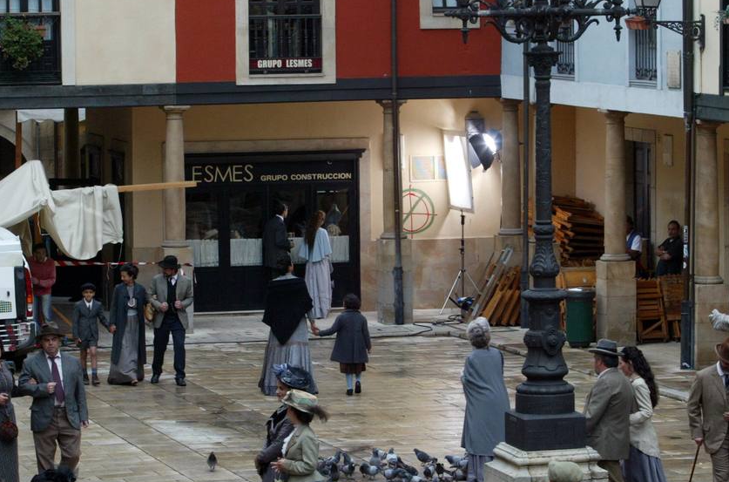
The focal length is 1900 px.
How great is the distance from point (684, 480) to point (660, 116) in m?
12.3

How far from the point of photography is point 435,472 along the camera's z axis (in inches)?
717

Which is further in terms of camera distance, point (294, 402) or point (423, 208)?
point (423, 208)

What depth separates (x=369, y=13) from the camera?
31.5 metres

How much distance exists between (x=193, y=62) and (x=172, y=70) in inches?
14.9

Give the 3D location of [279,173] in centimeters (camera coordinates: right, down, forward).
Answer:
(-148, -116, 3292)

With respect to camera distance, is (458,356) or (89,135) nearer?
(458,356)

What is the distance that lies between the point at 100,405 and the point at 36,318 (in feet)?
16.2

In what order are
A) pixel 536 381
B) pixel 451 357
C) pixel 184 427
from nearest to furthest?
pixel 536 381 → pixel 184 427 → pixel 451 357

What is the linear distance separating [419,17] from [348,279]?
4.85 meters

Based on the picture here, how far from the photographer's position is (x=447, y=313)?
32902 millimetres

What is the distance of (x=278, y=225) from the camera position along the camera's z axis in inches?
1249

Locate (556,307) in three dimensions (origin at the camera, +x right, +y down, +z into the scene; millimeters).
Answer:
(1332, 458, 13198)

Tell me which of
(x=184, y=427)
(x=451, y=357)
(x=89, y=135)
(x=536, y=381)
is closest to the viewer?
(x=536, y=381)

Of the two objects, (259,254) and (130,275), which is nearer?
(130,275)

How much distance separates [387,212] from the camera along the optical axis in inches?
1257

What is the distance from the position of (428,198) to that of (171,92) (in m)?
5.29

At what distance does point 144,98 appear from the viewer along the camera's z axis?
30624 mm

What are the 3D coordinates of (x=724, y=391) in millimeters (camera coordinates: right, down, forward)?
(3043, 1275, 16165)

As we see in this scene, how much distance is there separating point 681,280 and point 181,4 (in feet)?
29.8

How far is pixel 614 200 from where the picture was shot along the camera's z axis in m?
29.0

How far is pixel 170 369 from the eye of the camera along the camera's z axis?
27593 mm

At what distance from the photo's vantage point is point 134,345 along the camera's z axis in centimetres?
2533
